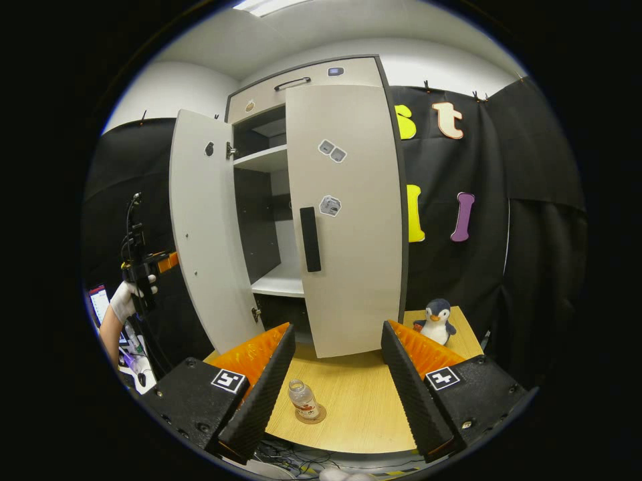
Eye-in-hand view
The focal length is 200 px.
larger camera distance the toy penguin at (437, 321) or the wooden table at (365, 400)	the toy penguin
